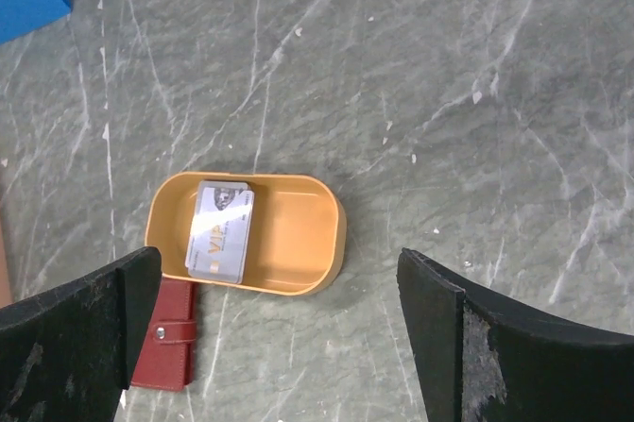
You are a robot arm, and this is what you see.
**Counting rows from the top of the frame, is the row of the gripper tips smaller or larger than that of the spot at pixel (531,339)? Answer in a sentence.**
The row number is smaller for the gripper tips.

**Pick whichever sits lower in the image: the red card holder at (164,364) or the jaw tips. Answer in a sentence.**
The red card holder at (164,364) is lower in the image.

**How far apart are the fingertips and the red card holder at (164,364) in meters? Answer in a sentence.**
I estimate 0.296 meters.

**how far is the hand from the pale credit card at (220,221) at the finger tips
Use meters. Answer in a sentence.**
I estimate 0.243 meters.

